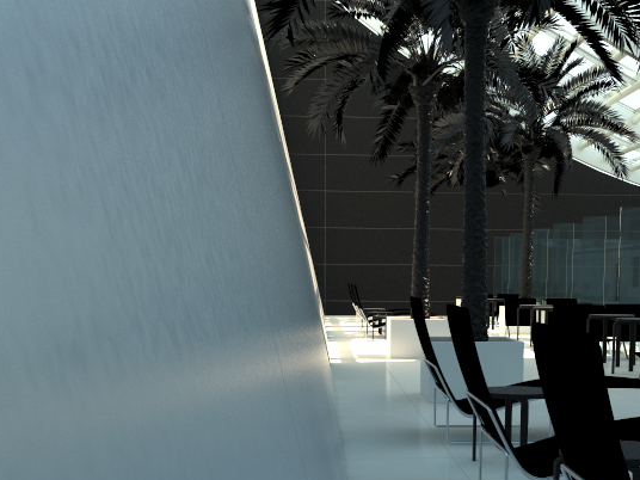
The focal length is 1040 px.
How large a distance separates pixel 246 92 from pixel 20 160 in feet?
11.4

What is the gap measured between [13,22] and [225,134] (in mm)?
1454

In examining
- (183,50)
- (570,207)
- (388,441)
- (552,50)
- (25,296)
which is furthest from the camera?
(570,207)

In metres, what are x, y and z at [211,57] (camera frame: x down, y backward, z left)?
(-0.34, -2.11, 0.21)

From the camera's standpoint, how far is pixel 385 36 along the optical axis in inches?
520

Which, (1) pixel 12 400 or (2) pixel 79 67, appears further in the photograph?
(2) pixel 79 67

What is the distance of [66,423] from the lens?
41cm

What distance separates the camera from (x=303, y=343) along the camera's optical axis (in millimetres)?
3931

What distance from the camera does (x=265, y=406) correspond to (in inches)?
56.0

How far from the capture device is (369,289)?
36.0m

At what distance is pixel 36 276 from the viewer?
0.43 m

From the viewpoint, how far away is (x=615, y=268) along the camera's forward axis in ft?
70.0

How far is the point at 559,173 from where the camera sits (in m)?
26.1

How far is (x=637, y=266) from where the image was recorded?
1934 cm

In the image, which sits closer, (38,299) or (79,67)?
(38,299)

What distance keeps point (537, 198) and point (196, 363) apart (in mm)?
33305

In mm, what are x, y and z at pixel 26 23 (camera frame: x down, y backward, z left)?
(-101, -532, 139)

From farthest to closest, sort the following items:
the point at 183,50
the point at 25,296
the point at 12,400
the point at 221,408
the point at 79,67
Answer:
the point at 183,50, the point at 221,408, the point at 79,67, the point at 25,296, the point at 12,400

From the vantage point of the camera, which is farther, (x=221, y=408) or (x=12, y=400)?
(x=221, y=408)

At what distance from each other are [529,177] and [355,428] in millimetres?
16657

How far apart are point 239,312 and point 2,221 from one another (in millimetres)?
959

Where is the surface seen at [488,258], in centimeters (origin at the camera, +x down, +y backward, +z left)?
(64, -3605, -585)

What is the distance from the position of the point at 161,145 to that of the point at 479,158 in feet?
35.1
